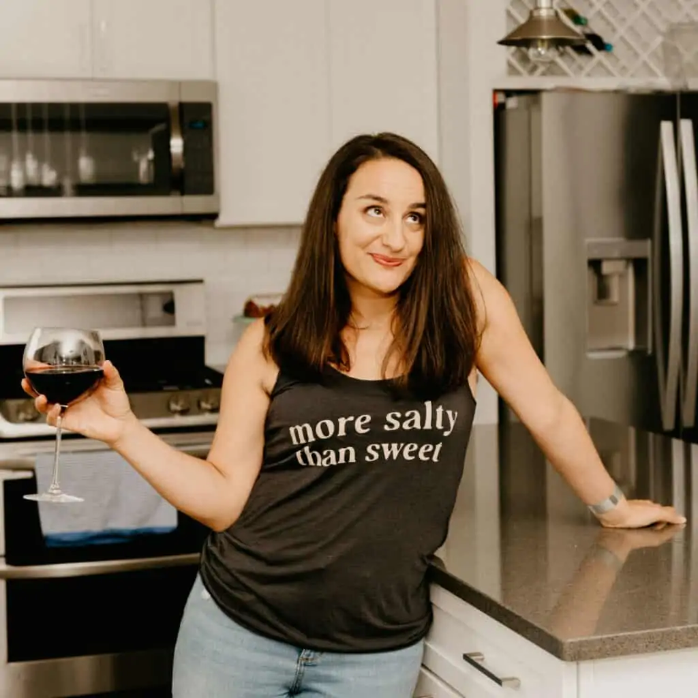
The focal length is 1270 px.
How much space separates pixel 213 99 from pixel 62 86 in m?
0.44

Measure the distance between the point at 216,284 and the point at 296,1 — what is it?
0.95 meters

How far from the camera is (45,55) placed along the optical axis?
368cm

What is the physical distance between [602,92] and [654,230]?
1.53 ft

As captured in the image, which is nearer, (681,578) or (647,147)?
(681,578)

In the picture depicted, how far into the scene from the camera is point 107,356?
13.0 ft

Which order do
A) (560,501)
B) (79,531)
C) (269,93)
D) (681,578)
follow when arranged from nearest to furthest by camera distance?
(681,578), (560,501), (79,531), (269,93)

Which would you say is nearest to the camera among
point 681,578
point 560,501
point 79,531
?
point 681,578

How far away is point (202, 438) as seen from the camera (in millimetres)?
3477

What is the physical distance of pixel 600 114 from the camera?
3926 millimetres

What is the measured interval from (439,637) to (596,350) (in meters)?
2.35

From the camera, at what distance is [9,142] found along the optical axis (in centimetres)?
365

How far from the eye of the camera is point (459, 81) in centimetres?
412

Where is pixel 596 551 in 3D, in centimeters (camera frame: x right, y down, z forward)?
(36, 29, 184)

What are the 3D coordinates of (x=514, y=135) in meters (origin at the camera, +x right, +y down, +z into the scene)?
(0.53, -0.68, 4.05)

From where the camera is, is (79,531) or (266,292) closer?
(79,531)

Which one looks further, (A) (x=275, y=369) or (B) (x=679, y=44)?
(B) (x=679, y=44)

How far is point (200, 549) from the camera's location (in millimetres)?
3400

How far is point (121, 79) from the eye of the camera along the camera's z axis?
12.2ft

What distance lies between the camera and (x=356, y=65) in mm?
3953

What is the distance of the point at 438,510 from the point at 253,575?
28 cm

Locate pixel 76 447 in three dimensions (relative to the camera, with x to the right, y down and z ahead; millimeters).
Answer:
(-720, 260, 3344)

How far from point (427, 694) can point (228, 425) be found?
1.66 ft
